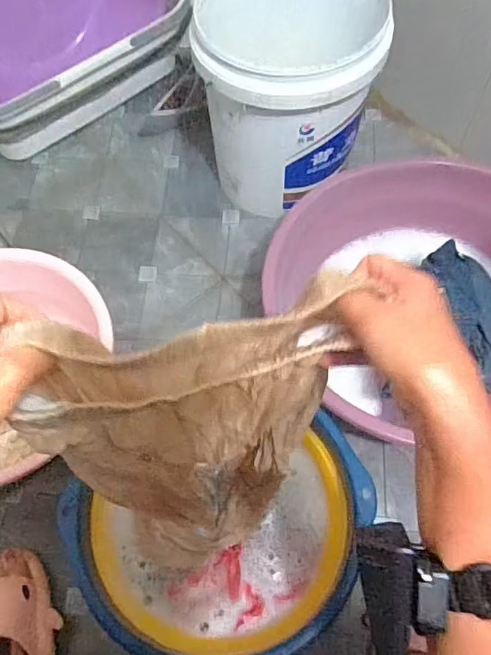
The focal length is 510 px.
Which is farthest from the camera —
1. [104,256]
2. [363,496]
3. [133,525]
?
[104,256]

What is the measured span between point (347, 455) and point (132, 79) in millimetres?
954

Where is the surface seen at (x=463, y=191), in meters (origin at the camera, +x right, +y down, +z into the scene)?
(0.366, -0.228, 0.901)

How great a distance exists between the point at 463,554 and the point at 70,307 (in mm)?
602

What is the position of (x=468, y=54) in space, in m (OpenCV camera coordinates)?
(0.409, -0.501, 1.000)

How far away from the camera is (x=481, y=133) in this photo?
1.040 metres

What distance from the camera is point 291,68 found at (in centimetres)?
78.3

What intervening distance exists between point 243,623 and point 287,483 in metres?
0.183

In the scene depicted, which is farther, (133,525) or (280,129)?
(280,129)

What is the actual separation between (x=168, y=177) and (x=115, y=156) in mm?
159

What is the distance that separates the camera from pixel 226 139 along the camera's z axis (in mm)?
929

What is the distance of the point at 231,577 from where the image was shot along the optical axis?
645 millimetres

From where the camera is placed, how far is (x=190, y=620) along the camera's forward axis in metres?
0.625

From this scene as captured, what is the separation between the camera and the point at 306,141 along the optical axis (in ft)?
2.867

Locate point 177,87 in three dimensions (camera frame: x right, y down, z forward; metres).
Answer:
(-0.156, -0.540, 1.185)

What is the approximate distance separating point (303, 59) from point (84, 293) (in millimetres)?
471

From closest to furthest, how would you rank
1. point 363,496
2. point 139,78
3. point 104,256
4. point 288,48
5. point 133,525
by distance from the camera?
1. point 363,496
2. point 133,525
3. point 288,48
4. point 104,256
5. point 139,78

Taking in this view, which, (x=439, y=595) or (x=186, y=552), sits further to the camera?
(x=186, y=552)

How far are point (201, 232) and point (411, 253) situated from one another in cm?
40.3

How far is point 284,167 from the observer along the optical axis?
93.3cm

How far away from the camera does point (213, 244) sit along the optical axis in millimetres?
1023

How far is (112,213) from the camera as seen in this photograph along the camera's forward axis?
1.072 m
